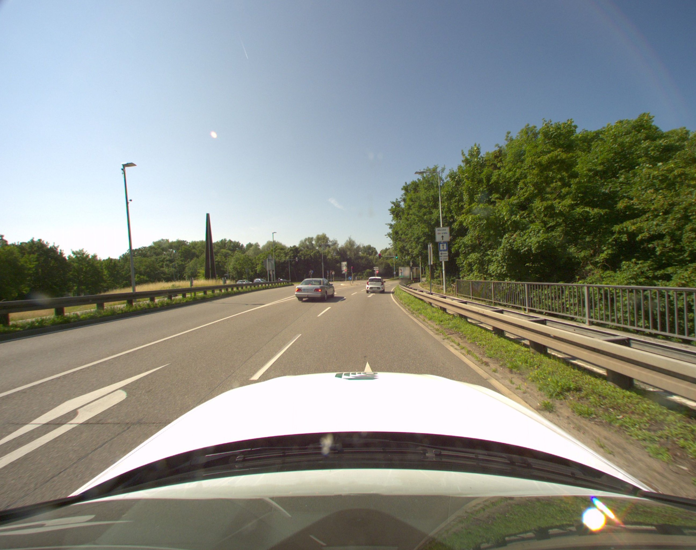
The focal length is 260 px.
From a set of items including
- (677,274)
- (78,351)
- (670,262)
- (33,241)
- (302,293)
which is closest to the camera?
(78,351)

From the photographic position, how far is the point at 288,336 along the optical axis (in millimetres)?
6817

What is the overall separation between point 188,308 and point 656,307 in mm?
16288

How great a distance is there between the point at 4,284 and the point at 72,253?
3070 cm

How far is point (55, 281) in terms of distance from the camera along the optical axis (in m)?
58.2

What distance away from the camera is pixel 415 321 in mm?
8762

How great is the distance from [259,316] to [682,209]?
12914mm

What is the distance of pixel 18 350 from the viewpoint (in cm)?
569

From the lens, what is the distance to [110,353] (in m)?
5.43

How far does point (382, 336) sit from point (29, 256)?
291 feet

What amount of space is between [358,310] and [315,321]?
3.28 m

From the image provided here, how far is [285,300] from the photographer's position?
17.4m

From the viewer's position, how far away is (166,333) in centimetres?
722

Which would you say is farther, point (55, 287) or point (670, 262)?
point (55, 287)

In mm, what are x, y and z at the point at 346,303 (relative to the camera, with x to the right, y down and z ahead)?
(-380, 1740, 15233)

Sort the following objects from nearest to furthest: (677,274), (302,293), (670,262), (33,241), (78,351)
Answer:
(78,351)
(677,274)
(670,262)
(302,293)
(33,241)

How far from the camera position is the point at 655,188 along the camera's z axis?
9408mm

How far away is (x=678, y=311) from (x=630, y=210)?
3213 millimetres

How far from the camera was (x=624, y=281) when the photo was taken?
7.68 m

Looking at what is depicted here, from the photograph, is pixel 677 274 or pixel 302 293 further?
pixel 302 293

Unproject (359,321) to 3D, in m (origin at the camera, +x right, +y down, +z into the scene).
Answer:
(0.23, 1.65, 9.15)

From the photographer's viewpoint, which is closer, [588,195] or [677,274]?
[677,274]

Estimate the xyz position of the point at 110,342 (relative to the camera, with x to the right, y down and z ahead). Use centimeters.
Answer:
(-592, 165, 635)
